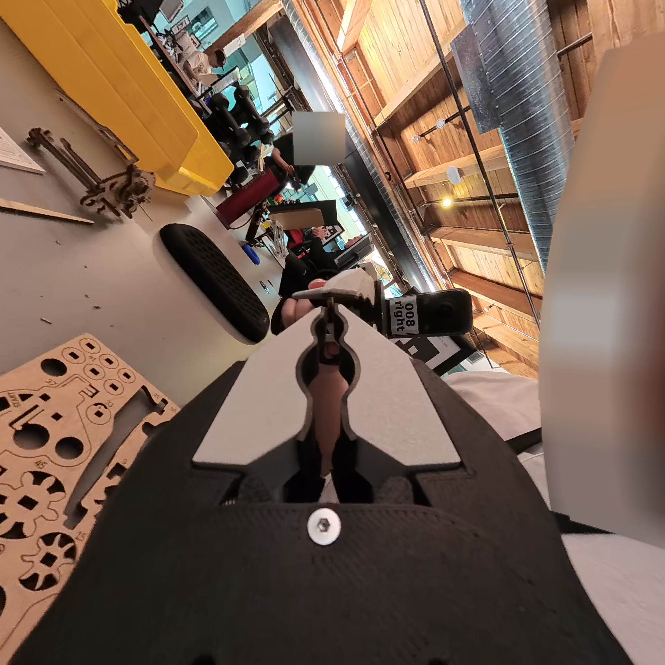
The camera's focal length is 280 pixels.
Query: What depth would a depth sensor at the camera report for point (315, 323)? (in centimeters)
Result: 11.6
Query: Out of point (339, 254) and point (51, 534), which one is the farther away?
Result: point (339, 254)
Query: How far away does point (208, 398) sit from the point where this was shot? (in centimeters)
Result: 8.1
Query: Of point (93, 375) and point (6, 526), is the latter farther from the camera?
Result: No.
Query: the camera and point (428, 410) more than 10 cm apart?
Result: No.
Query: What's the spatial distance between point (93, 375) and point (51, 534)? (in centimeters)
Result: 7.2
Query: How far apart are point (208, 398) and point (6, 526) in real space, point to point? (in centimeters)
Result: 8.3
